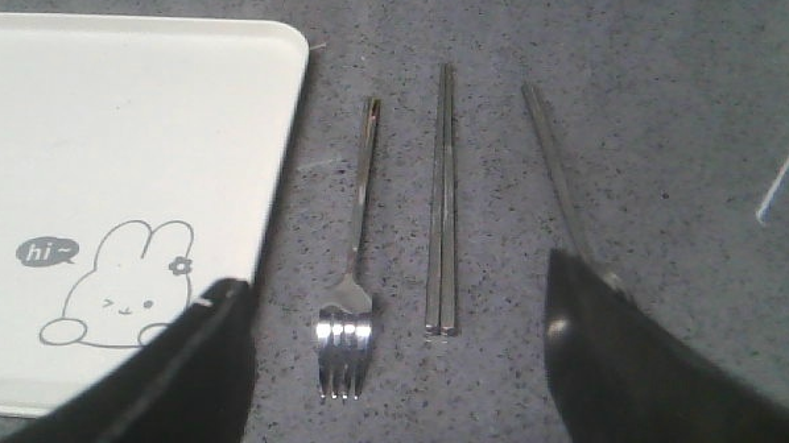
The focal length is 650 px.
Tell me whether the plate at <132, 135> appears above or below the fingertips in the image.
In the image, the plate at <132, 135> is above the fingertips.
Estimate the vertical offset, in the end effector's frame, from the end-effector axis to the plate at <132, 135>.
For the arm to point straight at the plate at <132, 135>, its up/down shift in the gripper's frame is 6.1 cm down.
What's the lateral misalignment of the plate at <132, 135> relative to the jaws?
The left-right offset of the plate at <132, 135> with respect to the end effector is 15.8 cm to the left.
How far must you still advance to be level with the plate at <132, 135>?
The remaining forward travel before the fingers are even with the plate at <132, 135> is 26.5 cm.
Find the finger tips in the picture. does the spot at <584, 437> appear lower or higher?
The spot at <584, 437> is lower in the picture.
